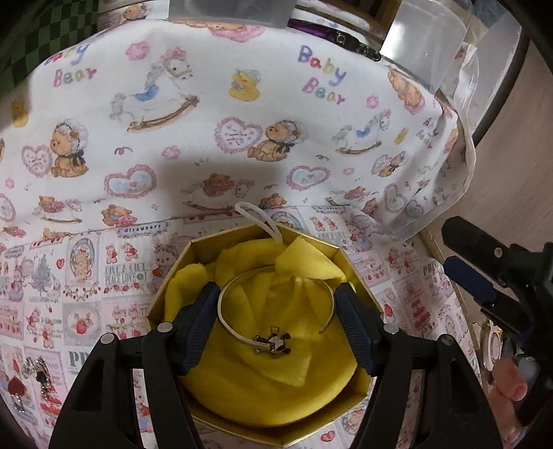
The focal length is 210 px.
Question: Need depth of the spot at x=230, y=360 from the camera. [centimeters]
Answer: Approx. 9.5 centimeters.

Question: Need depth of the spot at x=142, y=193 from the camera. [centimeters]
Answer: Approx. 12.2 centimeters.

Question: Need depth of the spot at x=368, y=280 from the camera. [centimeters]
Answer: Approx. 17.4 centimeters.

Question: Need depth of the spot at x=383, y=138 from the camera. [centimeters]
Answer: Approx. 13.8 centimeters.

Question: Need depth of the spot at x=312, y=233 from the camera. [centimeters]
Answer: Approx. 18.3 centimeters.

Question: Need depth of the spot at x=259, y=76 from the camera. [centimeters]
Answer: Approx. 8.3 centimeters.

